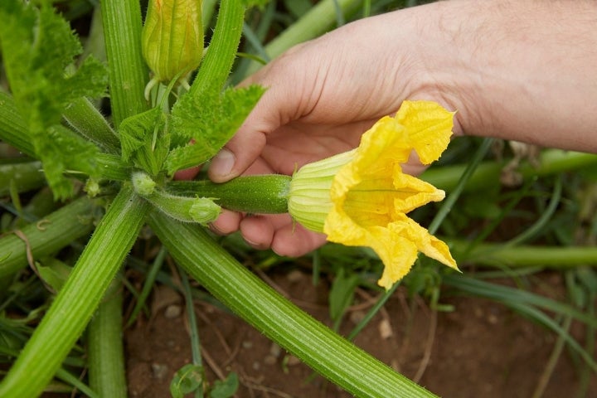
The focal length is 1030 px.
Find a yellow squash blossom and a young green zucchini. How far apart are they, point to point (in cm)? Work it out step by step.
Yellow squash blossom: pixel (378, 189), depth ≈ 64.4 cm
Young green zucchini: pixel (240, 192), depth ≈ 70.0 cm
Gap across the image ≈ 8.9 cm
Depth gap = 70.0 - 64.4 = 5.6 cm
Straight-line distance = √(gap across the image² + depth gap²) = √(8.9² + 5.6²) = 10.5 cm
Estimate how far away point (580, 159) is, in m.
0.945
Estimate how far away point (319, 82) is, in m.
0.758
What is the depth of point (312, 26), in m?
0.906
